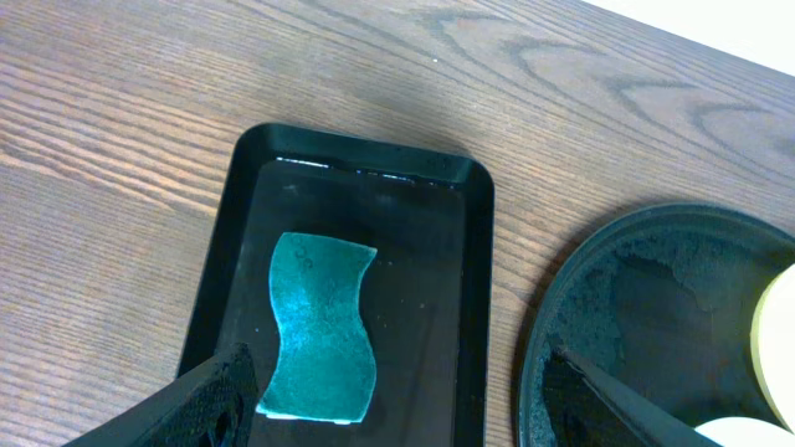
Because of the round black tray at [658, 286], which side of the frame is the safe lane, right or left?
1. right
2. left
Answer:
2
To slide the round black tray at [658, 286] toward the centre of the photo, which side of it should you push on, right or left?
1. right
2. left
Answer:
1
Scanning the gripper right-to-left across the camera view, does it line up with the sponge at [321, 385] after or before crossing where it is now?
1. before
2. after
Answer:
2
